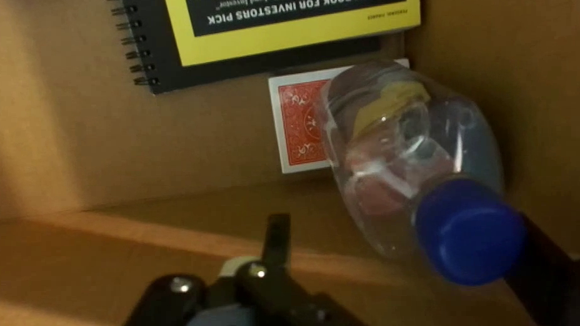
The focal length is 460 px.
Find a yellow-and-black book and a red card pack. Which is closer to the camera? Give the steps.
Yellow-and-black book: at (299, 4), depth ≈ 25.3 cm
Red card pack: at (302, 122), depth ≈ 29.7 cm
Comparison: 25.3 < 29.7
Answer: yellow-and-black book
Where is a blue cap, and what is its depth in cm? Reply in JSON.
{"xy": [470, 232], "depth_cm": 13.7}
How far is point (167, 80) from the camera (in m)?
0.26
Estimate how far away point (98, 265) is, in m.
0.24
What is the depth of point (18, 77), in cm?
28.0
